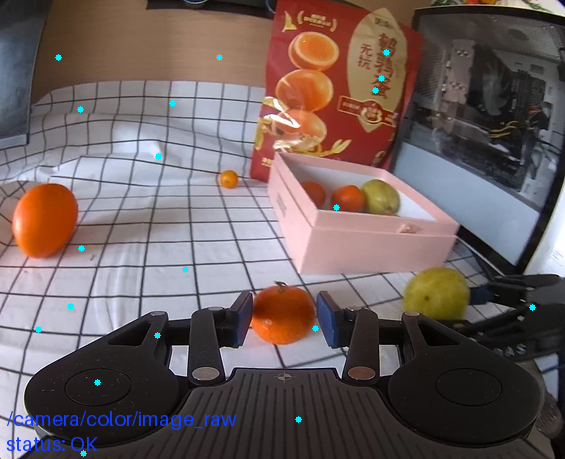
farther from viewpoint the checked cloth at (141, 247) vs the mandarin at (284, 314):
the checked cloth
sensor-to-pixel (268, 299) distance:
5 inches
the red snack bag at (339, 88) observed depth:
15 inches
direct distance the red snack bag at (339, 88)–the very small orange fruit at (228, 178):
9 inches
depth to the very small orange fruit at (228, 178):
16 inches
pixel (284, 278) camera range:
10 inches
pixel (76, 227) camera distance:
9 inches
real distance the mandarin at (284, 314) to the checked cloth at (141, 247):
7 inches
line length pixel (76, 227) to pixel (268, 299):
10 inches
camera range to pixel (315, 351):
7 inches
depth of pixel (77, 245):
9 inches
